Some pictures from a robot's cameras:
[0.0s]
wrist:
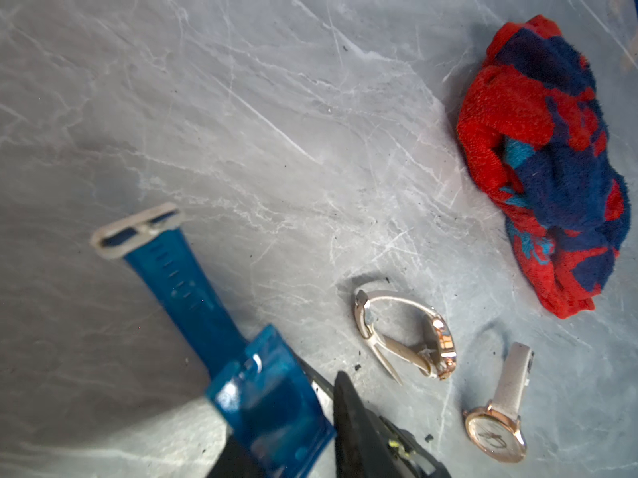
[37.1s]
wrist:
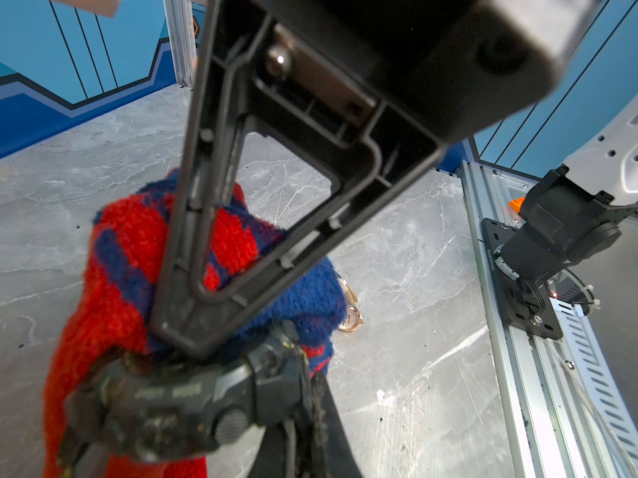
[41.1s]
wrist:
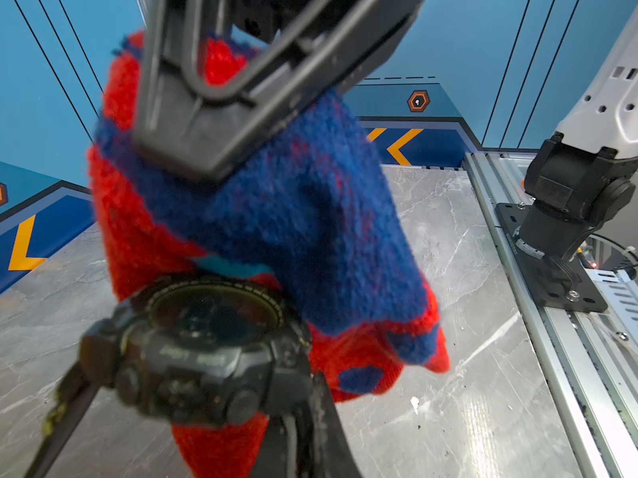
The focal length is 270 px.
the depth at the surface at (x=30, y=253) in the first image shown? around 9.8 cm
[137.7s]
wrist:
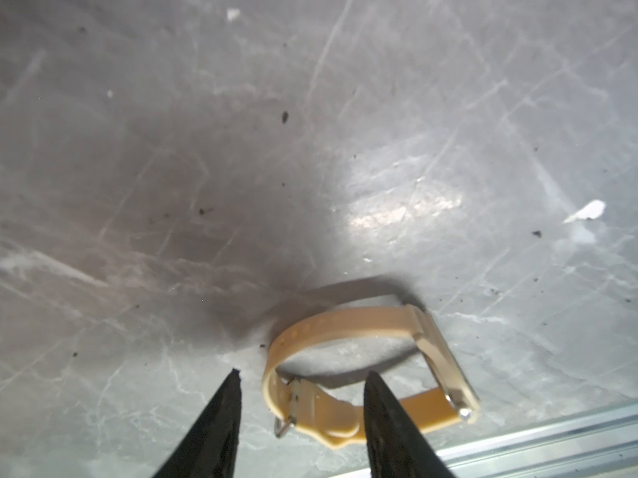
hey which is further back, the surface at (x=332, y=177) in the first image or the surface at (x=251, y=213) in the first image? the surface at (x=332, y=177) in the first image
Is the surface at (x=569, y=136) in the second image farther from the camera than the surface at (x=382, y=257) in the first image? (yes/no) yes
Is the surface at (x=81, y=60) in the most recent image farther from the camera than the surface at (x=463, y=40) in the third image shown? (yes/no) no
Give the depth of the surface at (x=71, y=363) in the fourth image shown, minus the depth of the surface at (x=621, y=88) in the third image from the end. -40.5 cm
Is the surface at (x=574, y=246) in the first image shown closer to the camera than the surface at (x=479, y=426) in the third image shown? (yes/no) yes
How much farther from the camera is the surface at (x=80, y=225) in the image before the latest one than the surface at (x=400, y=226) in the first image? 33.9 cm
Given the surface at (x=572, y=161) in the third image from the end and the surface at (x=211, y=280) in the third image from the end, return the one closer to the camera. the surface at (x=211, y=280) in the third image from the end
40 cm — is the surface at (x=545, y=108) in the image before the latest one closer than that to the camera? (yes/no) no
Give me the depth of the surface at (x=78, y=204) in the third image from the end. around 34.0 cm
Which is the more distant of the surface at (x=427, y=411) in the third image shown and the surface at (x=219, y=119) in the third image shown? the surface at (x=427, y=411) in the third image shown
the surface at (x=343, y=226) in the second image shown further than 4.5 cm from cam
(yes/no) yes
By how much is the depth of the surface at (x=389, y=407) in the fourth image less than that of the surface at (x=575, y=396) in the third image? 19.8 cm
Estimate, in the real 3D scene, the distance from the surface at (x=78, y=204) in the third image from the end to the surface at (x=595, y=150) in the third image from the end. around 61.3 cm
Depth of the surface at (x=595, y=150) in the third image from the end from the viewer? around 29.6 cm
